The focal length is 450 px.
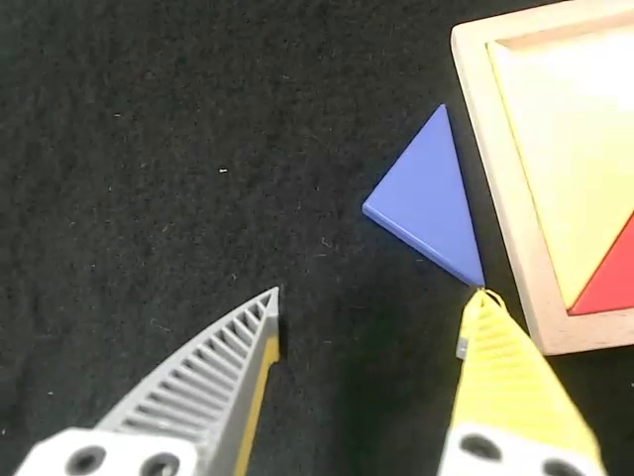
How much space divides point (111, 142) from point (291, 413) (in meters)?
0.125

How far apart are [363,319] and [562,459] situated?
8.0 cm

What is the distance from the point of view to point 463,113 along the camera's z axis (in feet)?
0.533

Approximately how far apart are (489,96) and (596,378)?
95 millimetres

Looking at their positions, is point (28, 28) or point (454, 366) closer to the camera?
point (454, 366)

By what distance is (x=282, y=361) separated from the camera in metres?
0.148

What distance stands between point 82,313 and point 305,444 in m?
0.091

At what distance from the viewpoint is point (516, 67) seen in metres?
0.159

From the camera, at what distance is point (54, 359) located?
0.525ft

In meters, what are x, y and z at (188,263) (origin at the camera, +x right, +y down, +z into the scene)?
(-0.042, 0.011, 0.162)

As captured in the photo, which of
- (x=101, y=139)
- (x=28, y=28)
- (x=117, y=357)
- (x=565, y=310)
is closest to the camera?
(x=565, y=310)

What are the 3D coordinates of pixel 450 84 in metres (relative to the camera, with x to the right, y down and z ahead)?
(0.053, -0.054, 0.167)

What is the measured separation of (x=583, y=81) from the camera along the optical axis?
15.5 centimetres

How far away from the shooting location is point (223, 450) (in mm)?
80

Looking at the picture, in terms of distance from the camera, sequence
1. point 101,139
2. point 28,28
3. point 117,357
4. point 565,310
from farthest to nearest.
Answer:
point 28,28, point 101,139, point 117,357, point 565,310

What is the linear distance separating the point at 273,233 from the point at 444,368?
0.234 feet

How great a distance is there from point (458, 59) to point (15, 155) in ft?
0.590

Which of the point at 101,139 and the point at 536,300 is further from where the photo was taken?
the point at 101,139

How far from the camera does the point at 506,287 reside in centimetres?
14.4

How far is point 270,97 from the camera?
17.7 cm

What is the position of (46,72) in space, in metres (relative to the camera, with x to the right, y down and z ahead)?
(-0.114, -0.069, 0.197)

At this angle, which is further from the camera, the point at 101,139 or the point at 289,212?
the point at 101,139

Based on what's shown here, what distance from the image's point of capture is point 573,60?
15.9cm
